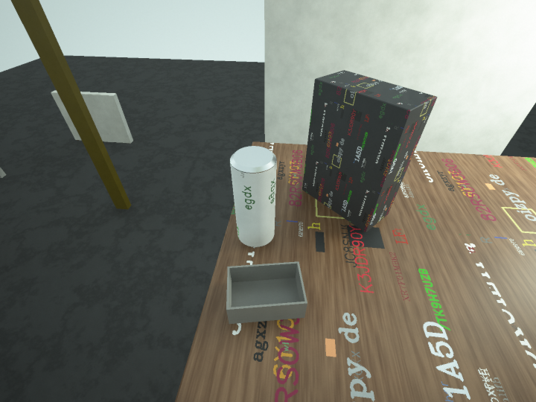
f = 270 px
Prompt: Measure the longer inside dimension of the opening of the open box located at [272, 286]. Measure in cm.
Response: 8 cm

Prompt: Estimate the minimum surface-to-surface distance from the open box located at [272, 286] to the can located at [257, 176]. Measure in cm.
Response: 5 cm

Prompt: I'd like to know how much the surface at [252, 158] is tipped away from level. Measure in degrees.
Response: 0 deg

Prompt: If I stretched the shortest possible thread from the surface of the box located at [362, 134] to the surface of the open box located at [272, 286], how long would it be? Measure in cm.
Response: 13 cm

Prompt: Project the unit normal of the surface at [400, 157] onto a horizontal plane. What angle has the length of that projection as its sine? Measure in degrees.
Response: 90 deg

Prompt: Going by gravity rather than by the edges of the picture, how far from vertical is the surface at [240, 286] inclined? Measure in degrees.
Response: 90 deg

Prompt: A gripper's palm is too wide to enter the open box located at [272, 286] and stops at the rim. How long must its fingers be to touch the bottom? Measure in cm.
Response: 3 cm

